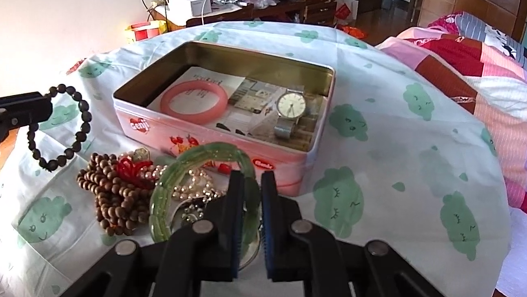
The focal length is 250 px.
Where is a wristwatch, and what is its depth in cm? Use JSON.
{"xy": [292, 103], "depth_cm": 25.2}
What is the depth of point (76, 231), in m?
0.14
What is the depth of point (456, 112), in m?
0.25
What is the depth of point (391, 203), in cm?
17.3
